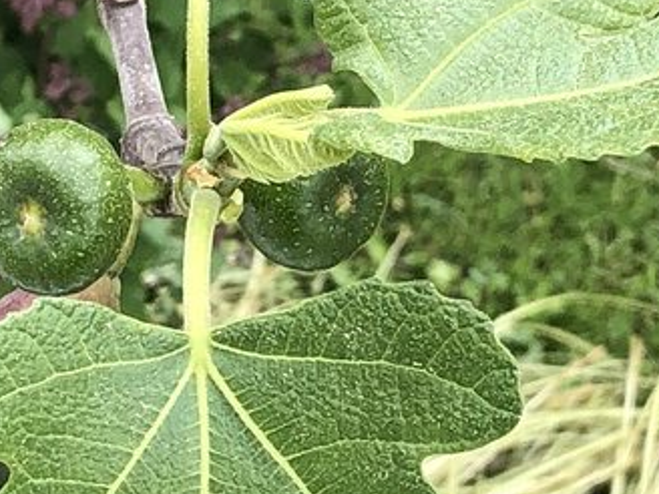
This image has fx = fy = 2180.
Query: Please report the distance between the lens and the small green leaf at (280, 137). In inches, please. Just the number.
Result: 19.3
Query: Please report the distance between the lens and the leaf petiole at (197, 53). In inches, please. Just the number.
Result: 20.8
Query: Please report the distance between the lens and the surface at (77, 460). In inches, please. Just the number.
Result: 19.9
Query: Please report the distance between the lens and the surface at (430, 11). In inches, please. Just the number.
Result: 20.3
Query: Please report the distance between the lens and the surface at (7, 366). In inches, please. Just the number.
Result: 19.5
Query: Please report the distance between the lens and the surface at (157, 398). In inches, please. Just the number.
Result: 20.2
